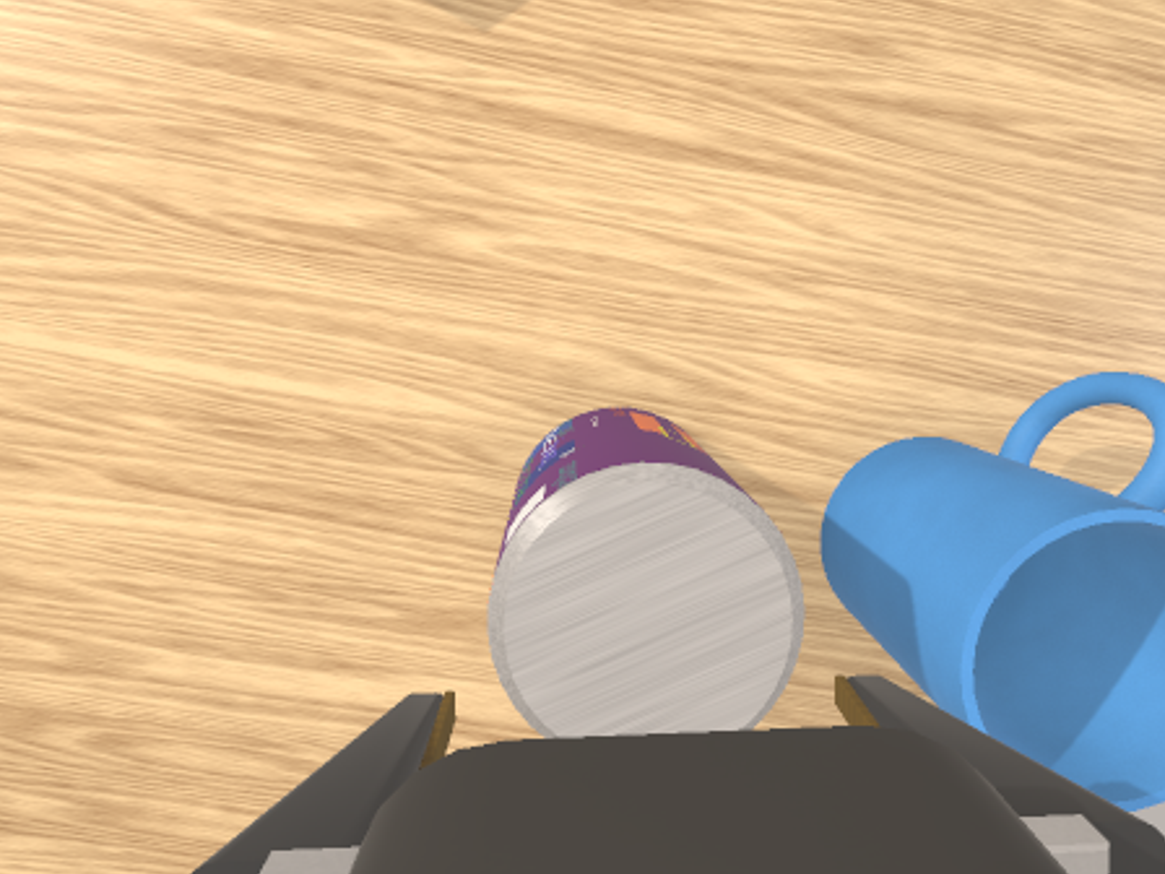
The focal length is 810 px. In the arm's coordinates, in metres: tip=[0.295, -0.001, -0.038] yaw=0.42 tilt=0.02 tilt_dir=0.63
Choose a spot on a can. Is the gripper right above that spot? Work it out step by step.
Can: at (641, 586)
Where the gripper would land: (629, 617)
Offset right in the image ~ 0.003 m
Offset up in the image ~ 0.006 m
Image right, in the arm's axes = (cos(yaw), sin(yaw)) = (cos(0.42), sin(0.42)) = (0.913, 0.408)
Image up, in the arm's axes = (-sin(yaw), cos(yaw)) = (-0.408, 0.913)
Move = offset right * image right + offset up * image up = 0.003 * (0.913, 0.408) + 0.006 * (-0.408, 0.913) = (0.000, 0.007) m
Goal = tip + move = (0.295, -0.001) + (0.000, 0.007) = (0.295, 0.006) m
Length of the move = sqrt(0.000**2 + 0.007**2) = 0.007 m
Lined up (within 0.02 m)? 0.007 < 0.02, so yes
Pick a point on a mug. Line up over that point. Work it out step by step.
Mug: at (1083, 622)
Where the gripper would land: (629, 617)
Offset right in the image ~ 0.149 m
Offset up in the image ~ -0.035 m
Image right, in the arm's axes = (cos(yaw), sin(yaw)) = (cos(0.42), sin(0.42)) = (0.913, 0.408)
Image up, in the arm's axes = (-sin(yaw), cos(yaw)) = (-0.408, 0.913)
Move = offset right * image right + offset up * image up = 0.149 * (0.913, 0.408) + (-0.035) * (-0.408, 0.913) = (0.150, 0.029) m
Goal = tip + move = (0.295, -0.001) + (0.150, 0.029) = (0.445, 0.028) m
Length of the move = sqrt(0.150**2 + 0.029**2) = 0.153 m
Already lined up (within 0.02 m)? 0.153 >= 0.02, so no
